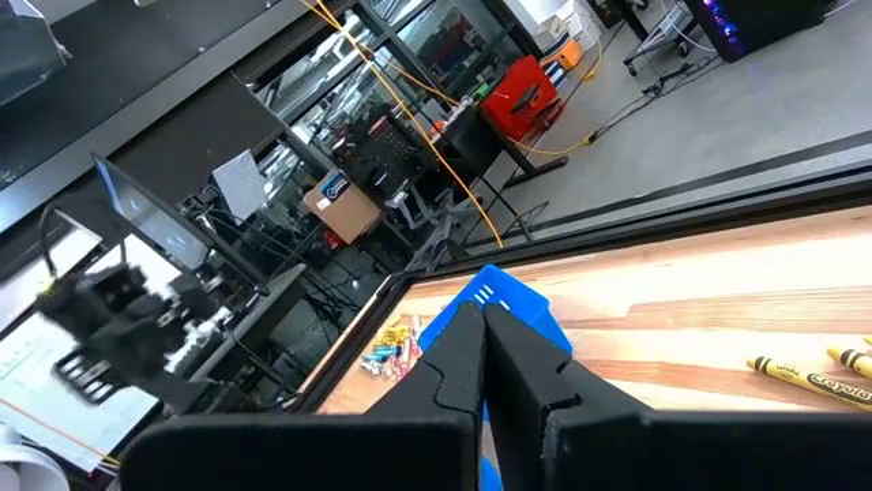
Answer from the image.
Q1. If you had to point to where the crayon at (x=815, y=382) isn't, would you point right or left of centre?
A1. left

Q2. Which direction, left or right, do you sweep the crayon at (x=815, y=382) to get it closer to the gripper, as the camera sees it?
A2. left

